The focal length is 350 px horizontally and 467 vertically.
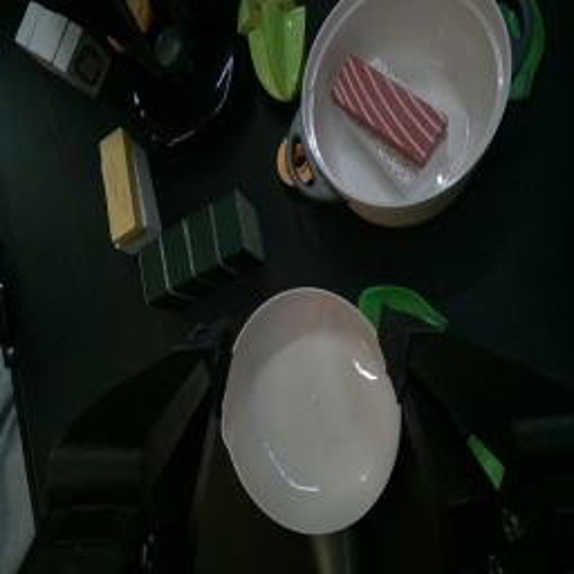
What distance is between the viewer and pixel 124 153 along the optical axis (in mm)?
326

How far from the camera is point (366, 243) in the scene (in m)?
0.258

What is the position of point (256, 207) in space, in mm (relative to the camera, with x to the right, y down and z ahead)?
(-26, -51, 301)

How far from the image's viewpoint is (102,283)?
365mm

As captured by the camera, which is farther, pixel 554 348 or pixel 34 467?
pixel 34 467

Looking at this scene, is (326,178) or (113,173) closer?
(326,178)

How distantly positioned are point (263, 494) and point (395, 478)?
0.288 ft

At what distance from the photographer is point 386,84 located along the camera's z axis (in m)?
0.242

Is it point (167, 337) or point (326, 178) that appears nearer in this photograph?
point (326, 178)

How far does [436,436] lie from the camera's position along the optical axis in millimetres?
112

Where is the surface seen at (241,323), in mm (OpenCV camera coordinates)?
(-38, 22, 291)

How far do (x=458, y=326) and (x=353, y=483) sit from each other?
0.335 feet

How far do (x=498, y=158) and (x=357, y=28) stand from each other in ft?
0.384

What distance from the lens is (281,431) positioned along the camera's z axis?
0.254m

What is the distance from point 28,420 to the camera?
1.251ft

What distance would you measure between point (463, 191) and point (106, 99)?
391mm

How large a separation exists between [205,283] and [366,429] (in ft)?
0.490

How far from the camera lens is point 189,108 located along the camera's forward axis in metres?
0.326

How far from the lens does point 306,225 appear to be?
28.0 cm

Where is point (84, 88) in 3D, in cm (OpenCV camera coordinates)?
(-23.4, -17.2, 40.2)

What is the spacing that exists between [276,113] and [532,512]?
0.287m
